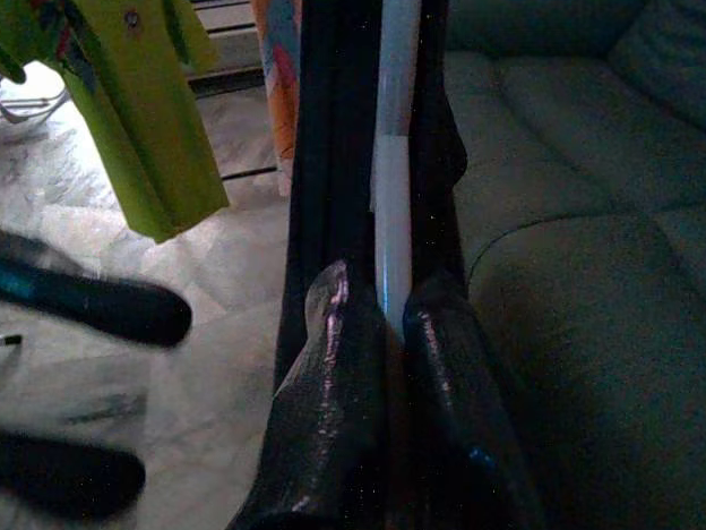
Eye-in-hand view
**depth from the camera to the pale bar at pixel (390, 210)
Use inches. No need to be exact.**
Its depth is about 4 inches.

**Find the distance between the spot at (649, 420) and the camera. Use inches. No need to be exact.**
Roughly 15 inches.

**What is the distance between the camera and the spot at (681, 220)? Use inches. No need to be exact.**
I'd say 22 inches.

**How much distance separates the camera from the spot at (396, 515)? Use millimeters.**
Maybe 69 millimeters.

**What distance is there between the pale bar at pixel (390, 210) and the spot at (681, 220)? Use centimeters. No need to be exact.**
I'd say 62 centimeters.

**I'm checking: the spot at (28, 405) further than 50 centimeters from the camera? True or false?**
true

